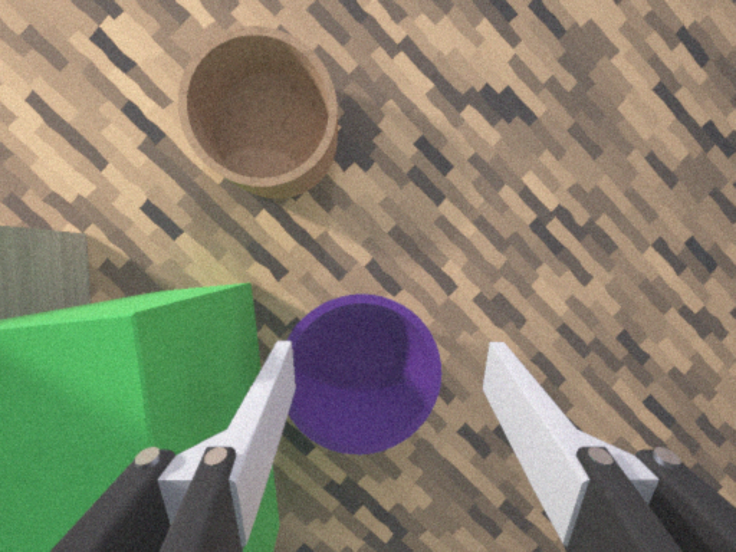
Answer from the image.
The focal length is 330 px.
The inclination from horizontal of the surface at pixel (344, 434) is 73°.
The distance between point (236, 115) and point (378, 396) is 7.1 inches.
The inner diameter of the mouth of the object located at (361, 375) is 2.9 inches.
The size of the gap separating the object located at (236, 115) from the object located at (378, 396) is 2.4 inches.
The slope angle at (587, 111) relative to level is 0°.
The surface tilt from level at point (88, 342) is 0°.
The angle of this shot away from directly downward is 5°.
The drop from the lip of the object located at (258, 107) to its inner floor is 1.2 inches.
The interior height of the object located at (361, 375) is 1.3 inches.
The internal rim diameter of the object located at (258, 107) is 2.6 inches.
